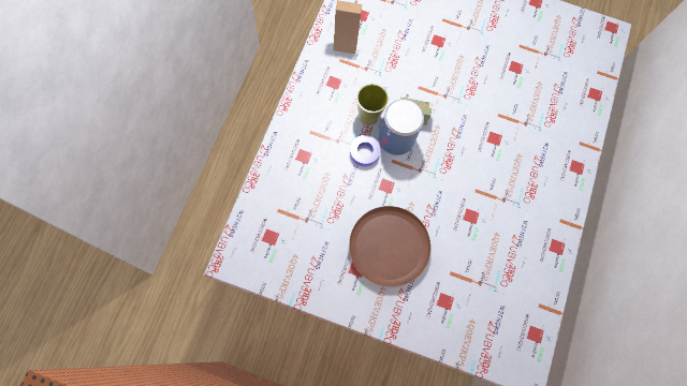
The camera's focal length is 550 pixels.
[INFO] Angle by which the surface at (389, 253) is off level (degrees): 0
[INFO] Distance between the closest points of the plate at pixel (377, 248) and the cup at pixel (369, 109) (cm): 17.4
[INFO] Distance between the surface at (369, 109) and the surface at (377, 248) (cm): 28.7
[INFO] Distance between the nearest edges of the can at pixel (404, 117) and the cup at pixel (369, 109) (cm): 0.7
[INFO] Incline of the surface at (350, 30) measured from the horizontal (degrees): 90
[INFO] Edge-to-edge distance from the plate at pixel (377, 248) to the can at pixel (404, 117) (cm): 11.0
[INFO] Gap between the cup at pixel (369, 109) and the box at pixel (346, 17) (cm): 11.4
